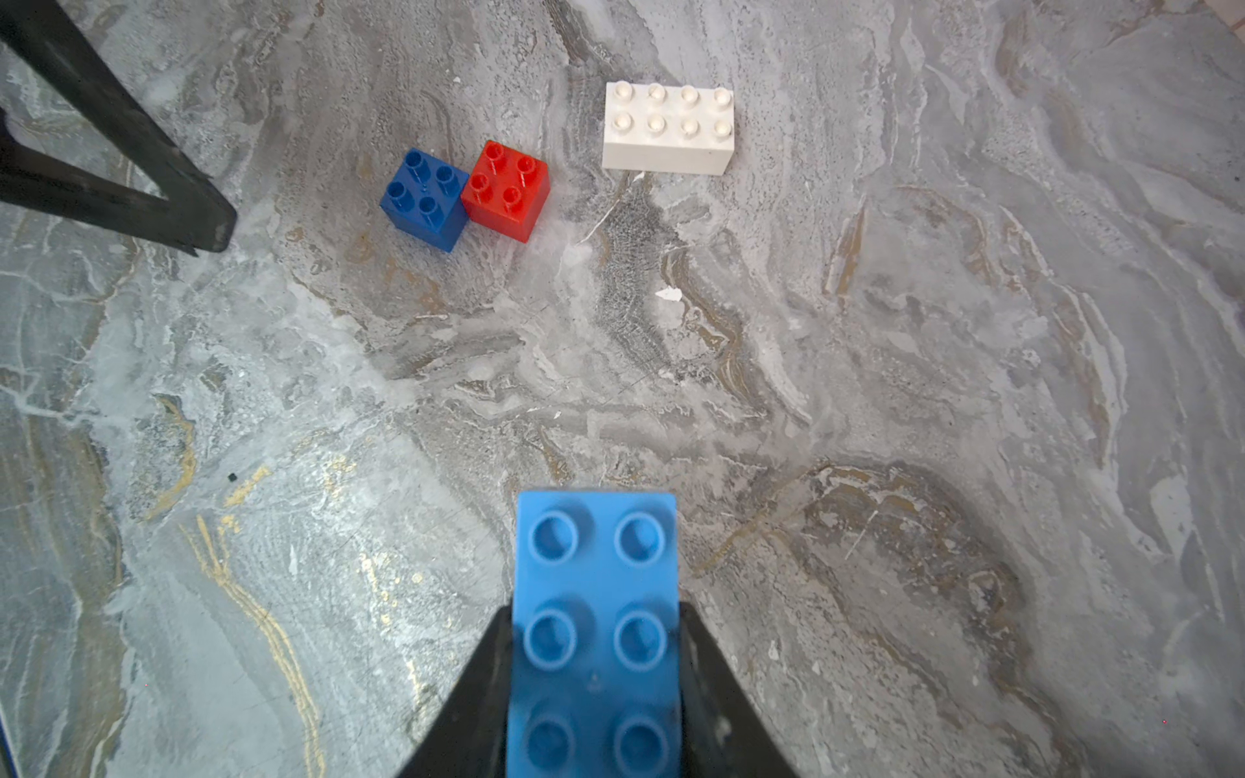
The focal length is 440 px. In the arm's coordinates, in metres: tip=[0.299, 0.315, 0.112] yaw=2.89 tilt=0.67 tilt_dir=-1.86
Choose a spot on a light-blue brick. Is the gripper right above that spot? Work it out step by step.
Light-blue brick: pixel (596, 627)
Going straight down, the gripper lands at: (600, 632)
Offset right in the image: about -0.001 m
Offset up in the image: about 0.006 m
Image right, in the arm's axes = (cos(yaw), sin(yaw)) = (cos(2.89), sin(2.89)) = (-0.969, 0.249)
Image up, in the arm's axes = (-sin(yaw), cos(yaw)) = (-0.249, -0.969)
Move = offset right * image right + offset up * image up = -0.001 * (-0.969, 0.249) + 0.006 * (-0.249, -0.969) = (-0.001, -0.006) m
Goal = tip + move = (0.299, 0.315) + (-0.001, -0.006) = (0.298, 0.309) m
Distance to move = sqrt((-0.001)^2 + (-0.006)^2) = 0.006 m
Lined up (within 0.02 m)? 0.006 < 0.02, so yes
